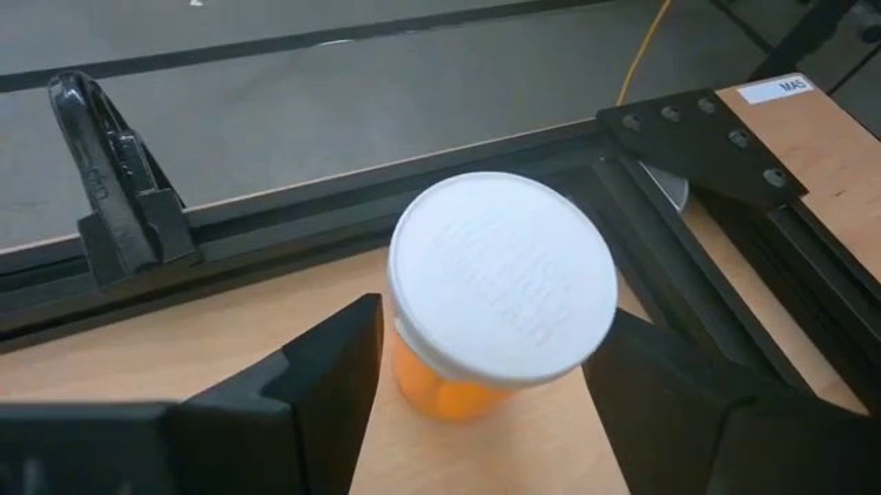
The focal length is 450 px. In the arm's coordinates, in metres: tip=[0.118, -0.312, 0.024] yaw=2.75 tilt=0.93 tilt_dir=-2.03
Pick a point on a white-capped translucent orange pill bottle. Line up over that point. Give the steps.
White-capped translucent orange pill bottle: at (500, 305)
Going straight down, the gripper lands at: (482, 322)
Gap right in the image ≈ -0.002 m
Gap up in the image ≈ -0.011 m, after correcting for the viewing angle (in raw pixels, the point is above the landing spot)
Image right, in the arm's axes = (cos(yaw), sin(yaw)) = (cos(2.75), sin(2.75)) = (-0.924, 0.382)
Image up, in the arm's axes = (-sin(yaw), cos(yaw)) = (-0.382, -0.924)
Move = gap right × image right + gap up × image up = -0.002 × (-0.924, 0.382) + (-0.011) × (-0.382, -0.924) = (0.006, 0.009) m
Goal = tip + move = (0.118, -0.312) + (0.006, 0.009) = (0.124, -0.303) m
Length of the move = √(0.006² + 0.009²) = 0.011 m
Lined up before the move (within 0.02 m)? 0.011 < 0.02, so yes
